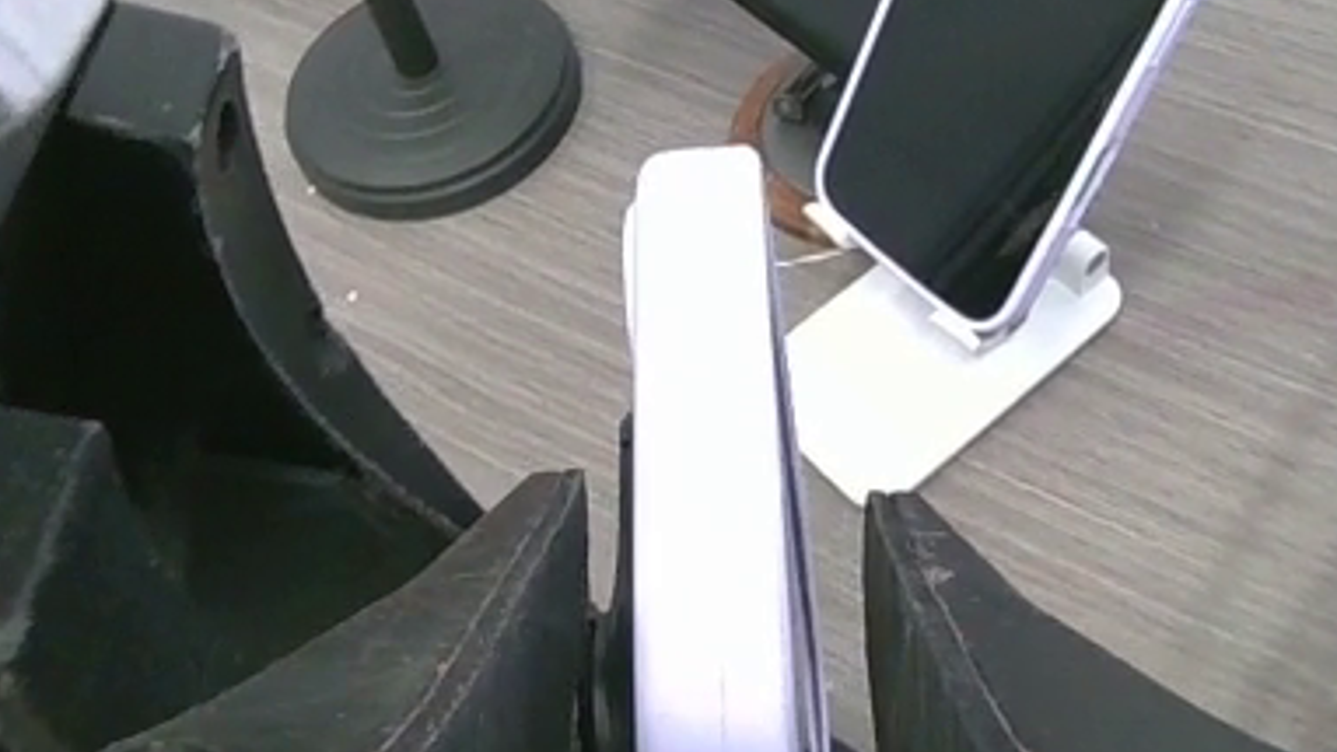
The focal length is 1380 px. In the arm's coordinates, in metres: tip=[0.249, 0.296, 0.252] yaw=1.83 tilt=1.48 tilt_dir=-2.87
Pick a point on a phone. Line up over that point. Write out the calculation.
Phone: pixel (726, 575)
Going straight down, the gripper lands at: (718, 527)
Gap right in the picture ≈ 0.007 m
Gap up in the picture ≈ -0.021 m
Picture right, in the arm's axes = (cos(yaw), sin(yaw)) = (cos(1.83), sin(1.83)) = (-0.256, 0.967)
Picture up, in the arm's axes = (-sin(yaw), cos(yaw)) = (-0.967, -0.256)
Move = gap right × picture right + gap up × picture up = 0.007 × (-0.256, 0.967) + (-0.021) × (-0.967, -0.256) = (0.019, 0.012) m
New position = tip + move = (0.249, 0.296) + (0.019, 0.012) = (0.268, 0.308) m
Length of the move = √(0.019² + 0.012²) = 0.022 m
Lined up already (within 0.02 m)? 0.022 ≥ 0.02, so no
